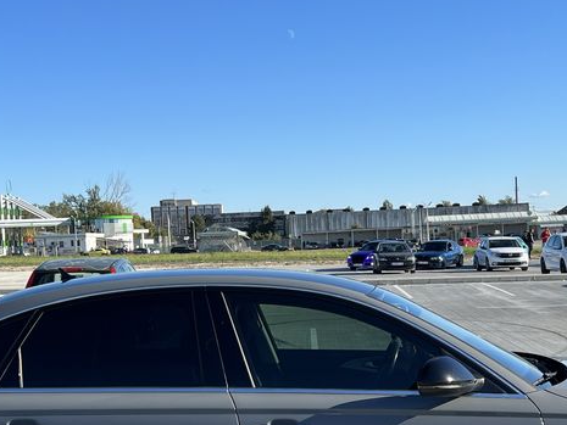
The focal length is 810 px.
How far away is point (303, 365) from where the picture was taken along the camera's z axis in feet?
11.2

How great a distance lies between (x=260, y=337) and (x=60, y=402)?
857 mm

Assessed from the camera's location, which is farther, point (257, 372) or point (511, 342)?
point (511, 342)

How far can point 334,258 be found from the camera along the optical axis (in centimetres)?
5342

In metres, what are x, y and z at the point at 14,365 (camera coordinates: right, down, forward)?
(-1.12, 0.64, 3.32)

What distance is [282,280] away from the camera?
11.7ft

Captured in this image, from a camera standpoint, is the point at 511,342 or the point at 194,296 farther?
the point at 511,342

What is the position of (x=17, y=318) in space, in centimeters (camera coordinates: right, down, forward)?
(-113, 46, 344)

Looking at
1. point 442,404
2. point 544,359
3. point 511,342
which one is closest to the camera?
point 442,404

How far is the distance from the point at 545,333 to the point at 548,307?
15.2ft

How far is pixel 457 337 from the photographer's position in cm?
333

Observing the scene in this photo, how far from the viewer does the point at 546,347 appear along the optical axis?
11882mm

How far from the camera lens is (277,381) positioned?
3227mm

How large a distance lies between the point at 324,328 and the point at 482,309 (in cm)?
1495

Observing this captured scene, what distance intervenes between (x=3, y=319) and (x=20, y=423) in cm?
50

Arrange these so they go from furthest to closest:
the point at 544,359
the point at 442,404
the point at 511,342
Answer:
the point at 511,342 → the point at 544,359 → the point at 442,404

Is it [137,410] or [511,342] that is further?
[511,342]

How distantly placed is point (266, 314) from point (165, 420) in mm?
672

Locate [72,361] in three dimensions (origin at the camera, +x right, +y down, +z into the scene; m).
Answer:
(-0.88, 0.62, 3.33)

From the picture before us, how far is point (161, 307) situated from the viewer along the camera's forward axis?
3.44 metres

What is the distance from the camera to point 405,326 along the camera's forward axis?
3329mm

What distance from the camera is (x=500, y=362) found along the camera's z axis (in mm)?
3287

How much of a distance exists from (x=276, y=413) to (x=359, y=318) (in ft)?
1.88
